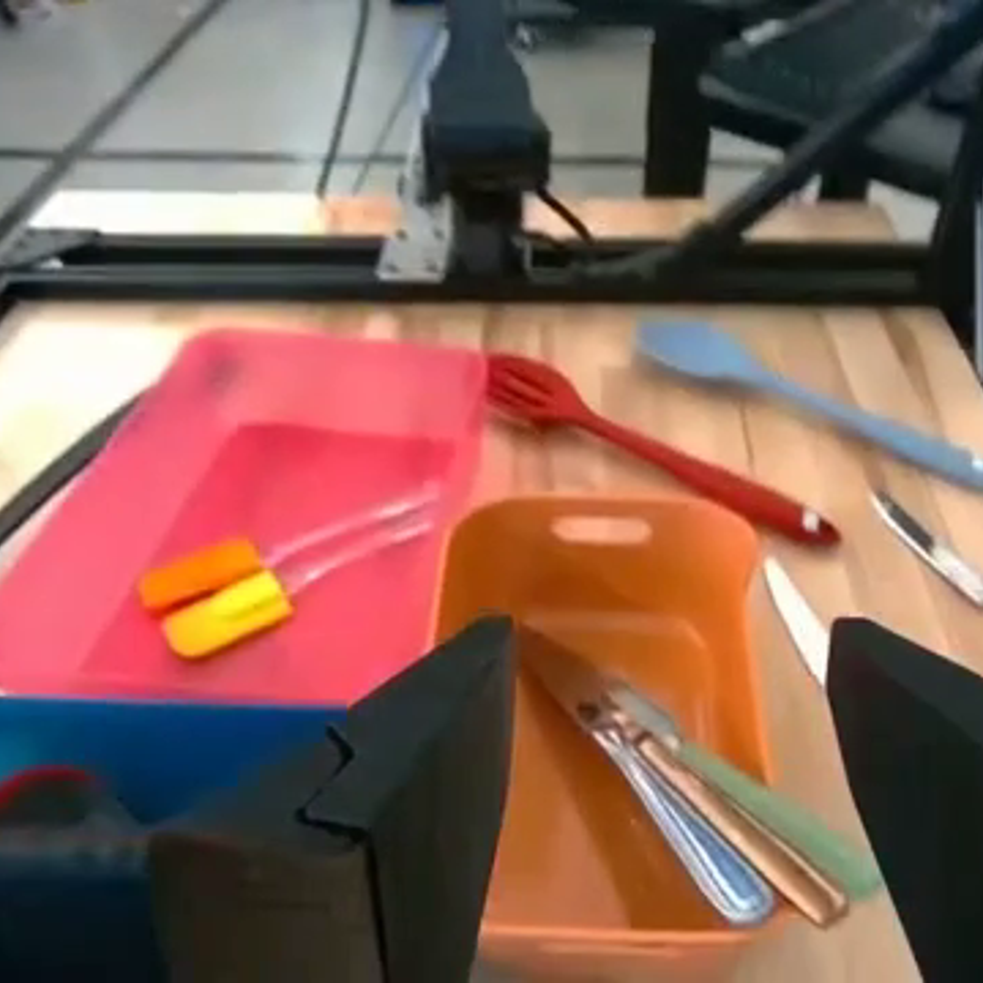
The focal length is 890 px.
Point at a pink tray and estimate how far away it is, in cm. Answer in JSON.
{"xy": [293, 427], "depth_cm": 57.6}
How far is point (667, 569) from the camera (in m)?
0.443
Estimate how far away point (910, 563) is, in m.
0.504
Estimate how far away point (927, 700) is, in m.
0.081
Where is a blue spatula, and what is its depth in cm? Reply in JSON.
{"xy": [686, 345], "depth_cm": 63.5}
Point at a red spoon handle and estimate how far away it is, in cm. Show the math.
Location: (795, 520)
Edges: (579, 420), (836, 540)
Apparent span = sqrt((836 - 579)^2 + (540 - 420)^2) = 284 px
True span: about 17.7 cm
Depth = focal length * true span / apparent span = 890 * 17.7 / 284 = 55.5 cm
